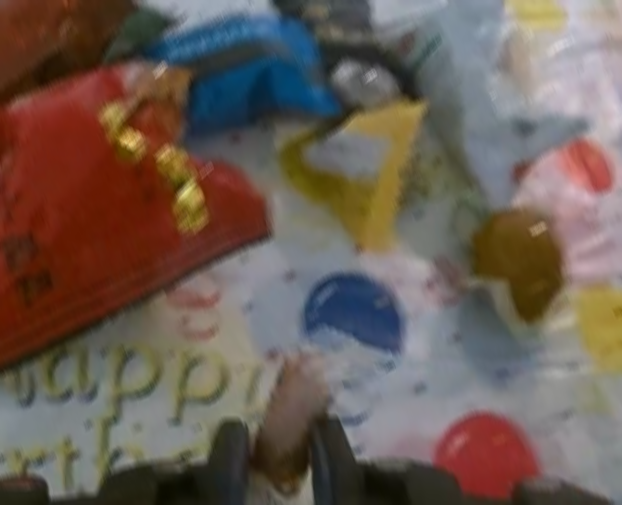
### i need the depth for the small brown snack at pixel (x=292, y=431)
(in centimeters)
12.5 cm.

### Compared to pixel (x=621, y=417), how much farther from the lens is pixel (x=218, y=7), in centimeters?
10.6 cm.

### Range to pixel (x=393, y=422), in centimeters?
23.0 cm.

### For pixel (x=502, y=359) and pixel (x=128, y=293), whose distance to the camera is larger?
Pixel (x=502, y=359).

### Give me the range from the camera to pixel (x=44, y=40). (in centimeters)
22.9 cm.

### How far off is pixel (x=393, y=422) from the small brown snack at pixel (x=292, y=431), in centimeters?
11.3 cm.

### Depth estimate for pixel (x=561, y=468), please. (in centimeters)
23.1 cm.

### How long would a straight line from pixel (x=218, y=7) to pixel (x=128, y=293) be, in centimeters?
20.2 cm.

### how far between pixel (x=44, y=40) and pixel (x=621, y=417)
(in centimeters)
26.1 cm.

